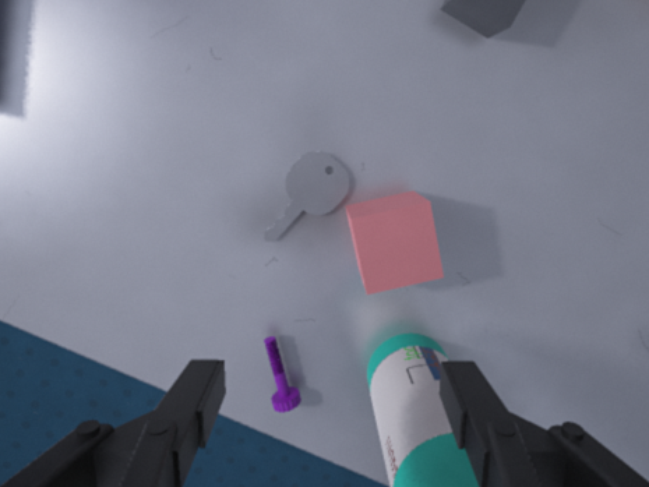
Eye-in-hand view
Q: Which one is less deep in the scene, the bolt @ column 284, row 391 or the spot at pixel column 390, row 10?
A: Should be the spot at pixel column 390, row 10.
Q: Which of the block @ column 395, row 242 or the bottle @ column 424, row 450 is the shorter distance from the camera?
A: Should be the bottle.
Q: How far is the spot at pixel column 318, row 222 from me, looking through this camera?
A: About 23.1cm.
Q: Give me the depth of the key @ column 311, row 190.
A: Roughly 22.4cm.
